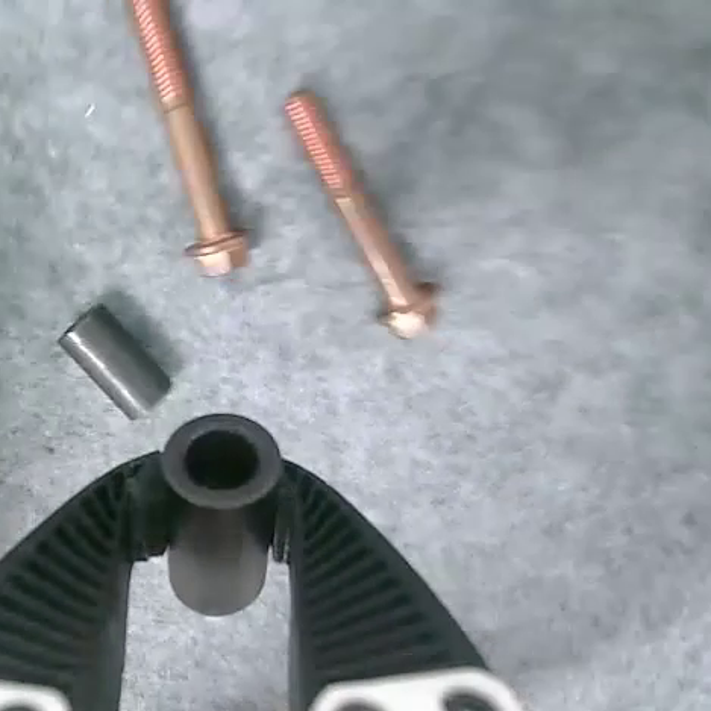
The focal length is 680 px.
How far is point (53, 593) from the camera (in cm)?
9.2
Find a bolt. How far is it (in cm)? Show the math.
Pixel: (410, 314)
Edge pixels: (312, 94), (420, 333)
Apparent size = √((420 − 312)² + (333 − 94)²) = 262 px
Actual size ≈ 7.3 cm
Depth = focal length × actual size ÷ apparent size = 680 × 7.3 ÷ 262 = 18.9 cm
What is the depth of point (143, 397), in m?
0.208
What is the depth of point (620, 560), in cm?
24.8
